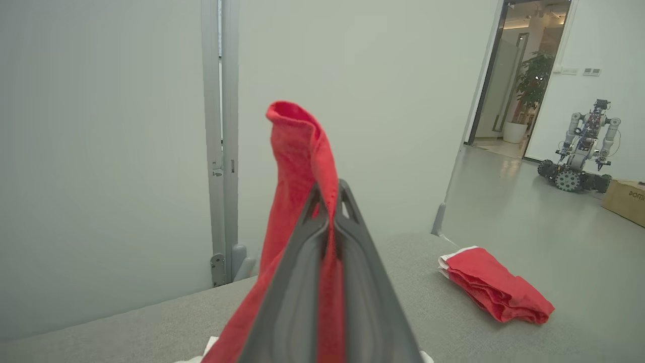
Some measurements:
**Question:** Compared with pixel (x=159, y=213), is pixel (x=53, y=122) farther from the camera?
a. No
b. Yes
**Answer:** a.

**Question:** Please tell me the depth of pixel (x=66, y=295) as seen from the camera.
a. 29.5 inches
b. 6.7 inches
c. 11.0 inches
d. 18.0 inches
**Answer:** d.

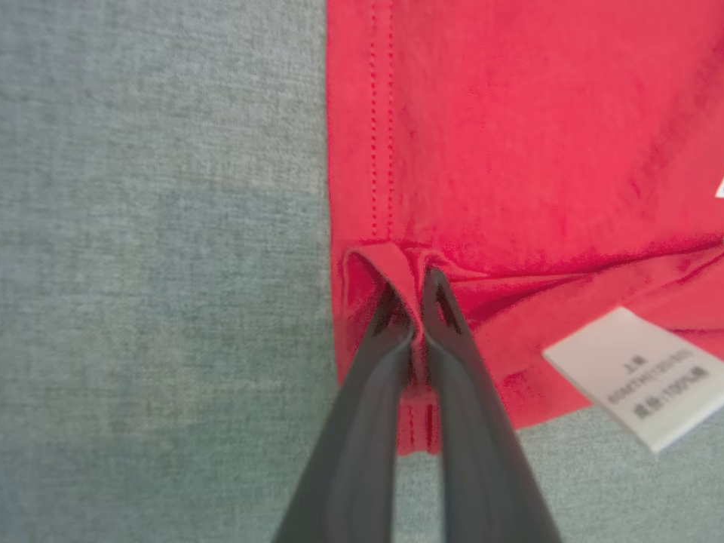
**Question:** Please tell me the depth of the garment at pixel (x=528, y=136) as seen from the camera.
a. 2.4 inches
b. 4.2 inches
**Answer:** b.

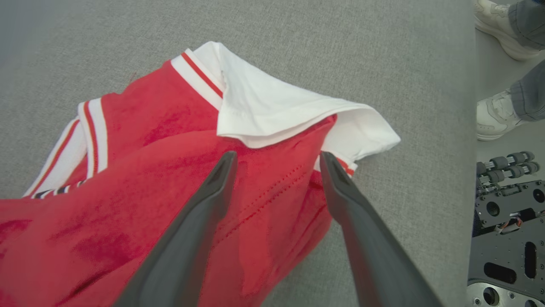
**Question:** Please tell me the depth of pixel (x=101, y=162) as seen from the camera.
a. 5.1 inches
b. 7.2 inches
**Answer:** a.

